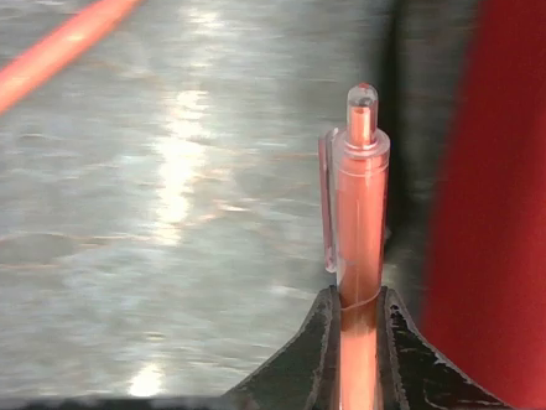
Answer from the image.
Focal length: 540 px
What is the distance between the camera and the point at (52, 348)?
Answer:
Around 283mm
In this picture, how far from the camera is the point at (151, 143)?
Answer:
Around 244mm
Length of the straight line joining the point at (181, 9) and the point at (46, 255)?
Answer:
Around 127mm
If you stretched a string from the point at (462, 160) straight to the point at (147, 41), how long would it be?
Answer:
Around 135mm
